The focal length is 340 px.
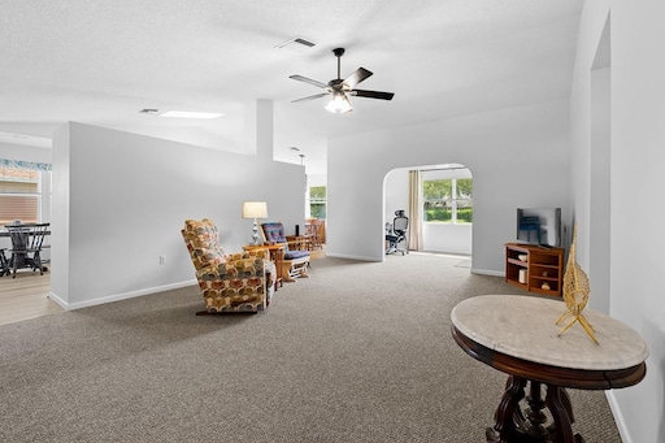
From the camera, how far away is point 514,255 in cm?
539

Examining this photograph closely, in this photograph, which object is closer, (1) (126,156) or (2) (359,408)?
(2) (359,408)

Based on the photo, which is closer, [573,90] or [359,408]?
[359,408]

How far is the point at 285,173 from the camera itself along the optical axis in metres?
6.48

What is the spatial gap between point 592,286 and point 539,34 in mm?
2573

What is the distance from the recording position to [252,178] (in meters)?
5.92

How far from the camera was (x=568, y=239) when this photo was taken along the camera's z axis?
461 centimetres

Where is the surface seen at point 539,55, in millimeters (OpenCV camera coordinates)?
(2407, -1937, 3924)

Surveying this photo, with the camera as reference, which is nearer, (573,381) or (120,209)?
(573,381)

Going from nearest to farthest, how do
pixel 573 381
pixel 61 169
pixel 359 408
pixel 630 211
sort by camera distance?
pixel 573 381 < pixel 630 211 < pixel 359 408 < pixel 61 169

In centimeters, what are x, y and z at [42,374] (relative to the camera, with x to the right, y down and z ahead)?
(-196, 103, 235)

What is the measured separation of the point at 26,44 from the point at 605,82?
17.0 feet

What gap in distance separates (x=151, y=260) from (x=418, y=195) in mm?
6974

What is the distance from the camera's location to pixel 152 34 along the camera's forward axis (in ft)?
10.7

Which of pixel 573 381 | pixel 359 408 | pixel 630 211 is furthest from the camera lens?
pixel 359 408

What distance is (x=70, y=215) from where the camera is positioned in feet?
12.7

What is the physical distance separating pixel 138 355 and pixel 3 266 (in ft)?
16.3

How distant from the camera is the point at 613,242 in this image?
1.88 meters

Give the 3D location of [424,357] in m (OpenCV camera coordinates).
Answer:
(0.69, 1.03, 2.63)

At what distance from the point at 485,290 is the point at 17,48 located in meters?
6.07

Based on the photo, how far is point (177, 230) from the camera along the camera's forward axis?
16.2 feet

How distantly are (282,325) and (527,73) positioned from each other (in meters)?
4.35

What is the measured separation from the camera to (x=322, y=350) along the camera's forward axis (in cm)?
277
